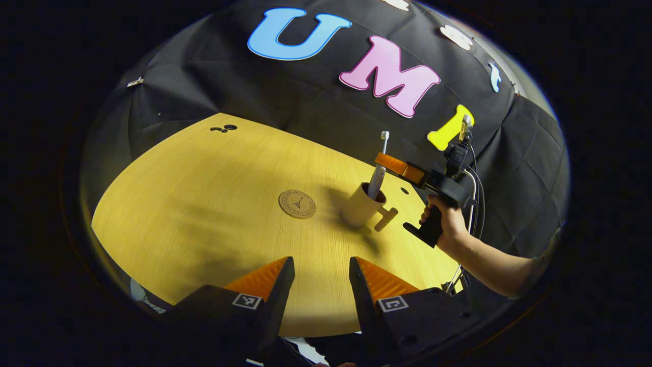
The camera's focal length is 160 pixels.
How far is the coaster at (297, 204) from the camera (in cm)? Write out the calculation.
True span ≈ 9.4 cm
Edges: (279, 195), (315, 213)
Span in pixels = sqrt((315 - 279)^2 + (213 - 195)^2) = 40 px
Depth = focal length * true span / span in pixels = 160 * 9.4 / 40 = 37.6 cm
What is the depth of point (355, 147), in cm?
70.6
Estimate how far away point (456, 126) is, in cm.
55.3
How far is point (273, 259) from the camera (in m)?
0.237
